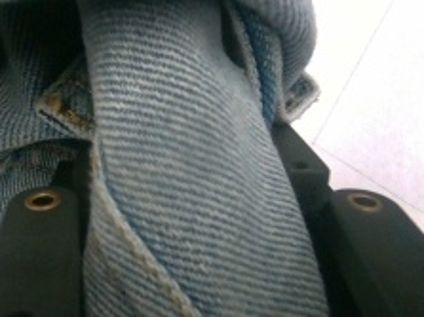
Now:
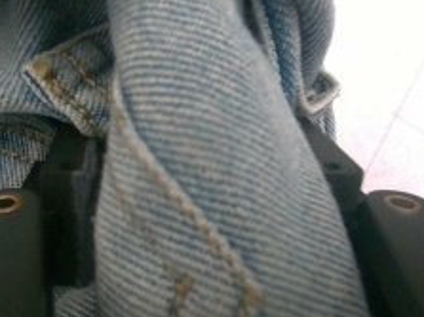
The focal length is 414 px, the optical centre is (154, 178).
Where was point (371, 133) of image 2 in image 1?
hidden
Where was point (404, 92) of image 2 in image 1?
[322, 125]
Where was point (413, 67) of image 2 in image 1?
[330, 106]
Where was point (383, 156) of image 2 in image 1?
hidden
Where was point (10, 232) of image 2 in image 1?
on the gripper
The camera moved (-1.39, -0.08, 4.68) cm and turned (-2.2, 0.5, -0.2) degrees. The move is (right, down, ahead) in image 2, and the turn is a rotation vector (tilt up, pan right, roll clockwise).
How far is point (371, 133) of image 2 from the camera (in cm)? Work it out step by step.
Same point in image 1: hidden, so can't triangulate
Estimated depth ≈ 15.2 cm
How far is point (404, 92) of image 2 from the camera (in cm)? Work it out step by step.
Same point in image 1: (322, 125)
Lens distortion: small
With the camera's turn undone = (322, 125) rotated by (2.2, -0.5, 0.2) degrees = (319, 110)
Parallax in x = 319 − 404 = -85 px
Pixels from centre = 319 − 154 = 165 px
Depth = (focal length × move right − pixels from centre × move ahead) / parallax = (414 × (-1.39) − 165 × 4.68) / (-85) = (-575.46 − 772.2) / (-85) = -1347.66 / (-85) = 15.9 cm
